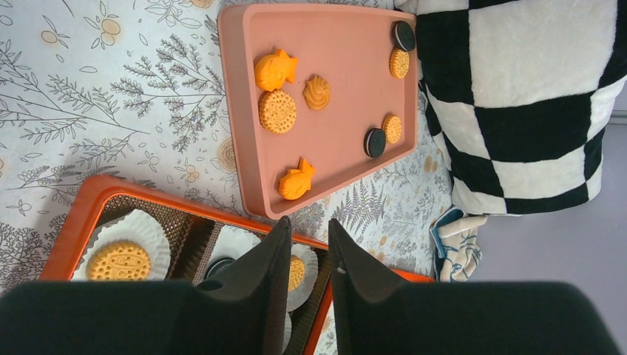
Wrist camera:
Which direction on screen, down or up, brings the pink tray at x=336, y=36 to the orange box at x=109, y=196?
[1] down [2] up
1
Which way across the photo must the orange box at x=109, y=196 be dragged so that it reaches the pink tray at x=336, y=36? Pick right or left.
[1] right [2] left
1
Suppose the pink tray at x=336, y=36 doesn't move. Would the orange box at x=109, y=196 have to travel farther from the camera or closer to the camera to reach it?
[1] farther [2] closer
1
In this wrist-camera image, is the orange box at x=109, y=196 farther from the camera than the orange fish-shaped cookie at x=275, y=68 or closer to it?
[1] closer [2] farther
1
